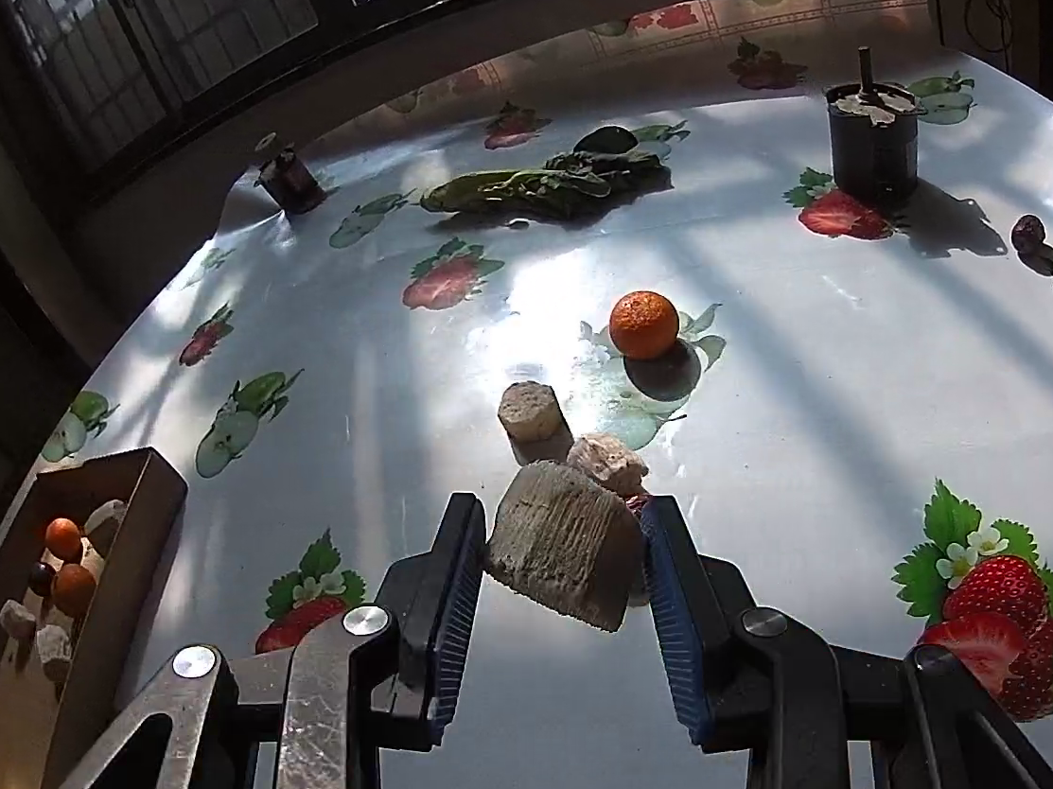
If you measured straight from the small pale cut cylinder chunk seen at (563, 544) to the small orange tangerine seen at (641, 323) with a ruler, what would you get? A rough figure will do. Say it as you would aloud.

Seventeen centimetres

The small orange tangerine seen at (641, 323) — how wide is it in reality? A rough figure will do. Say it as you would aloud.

Three centimetres

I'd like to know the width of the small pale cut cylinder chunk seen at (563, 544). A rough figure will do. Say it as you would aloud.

Three centimetres

